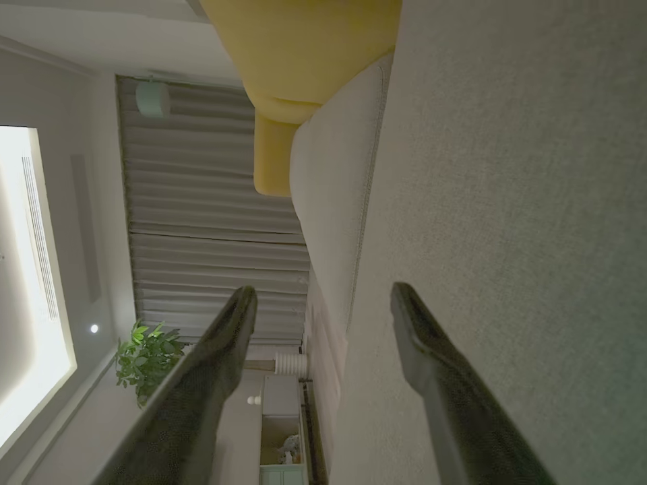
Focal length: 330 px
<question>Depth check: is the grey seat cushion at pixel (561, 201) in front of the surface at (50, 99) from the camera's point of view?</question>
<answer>Yes</answer>
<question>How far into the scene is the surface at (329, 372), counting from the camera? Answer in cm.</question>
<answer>242.5 centimetres</answer>
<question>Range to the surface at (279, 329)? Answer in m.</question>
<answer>4.141 metres</answer>
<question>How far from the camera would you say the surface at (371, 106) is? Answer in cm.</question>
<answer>58.2 centimetres</answer>
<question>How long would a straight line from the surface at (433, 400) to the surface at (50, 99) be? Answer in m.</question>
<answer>3.686 metres</answer>
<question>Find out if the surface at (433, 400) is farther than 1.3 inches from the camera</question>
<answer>Yes</answer>
